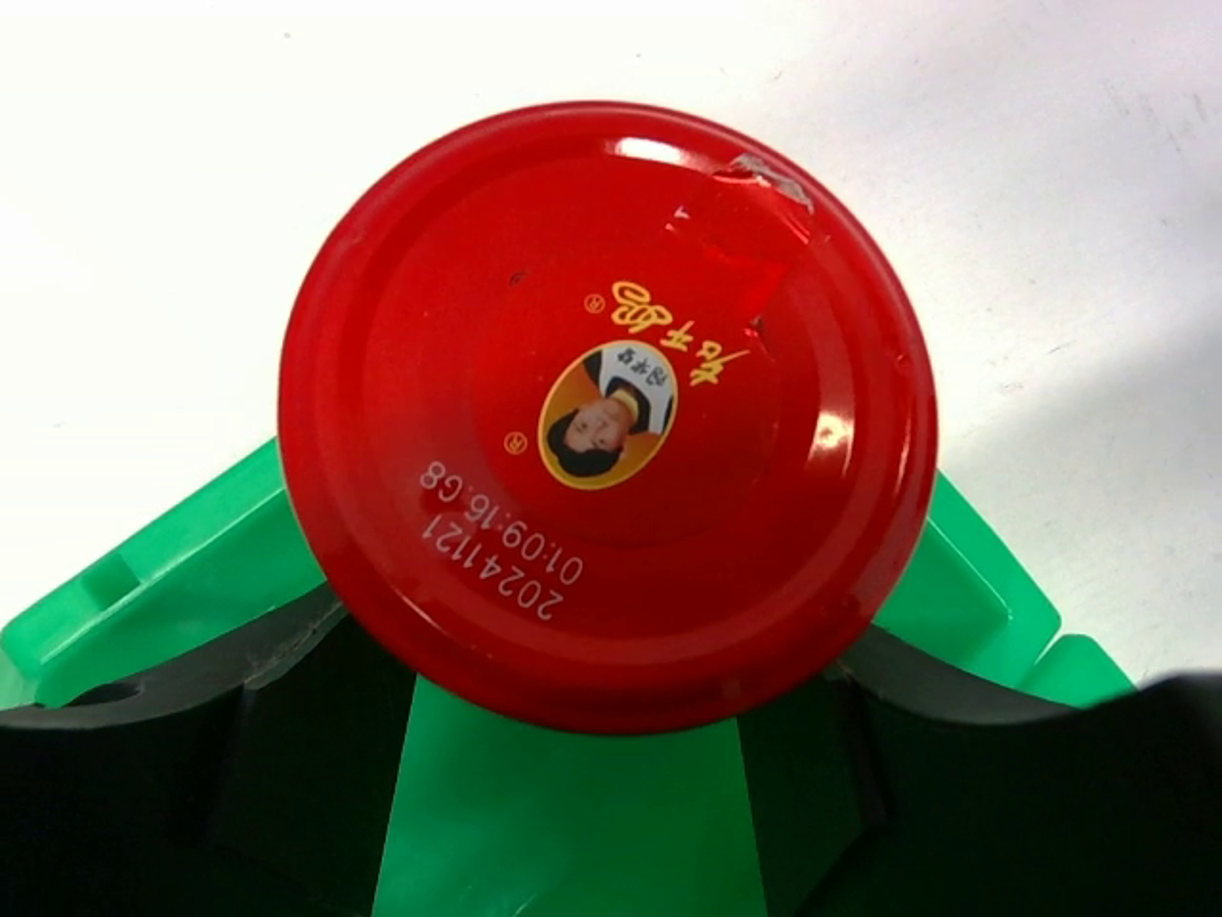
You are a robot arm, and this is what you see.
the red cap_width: 6 cm
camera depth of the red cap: 7 cm
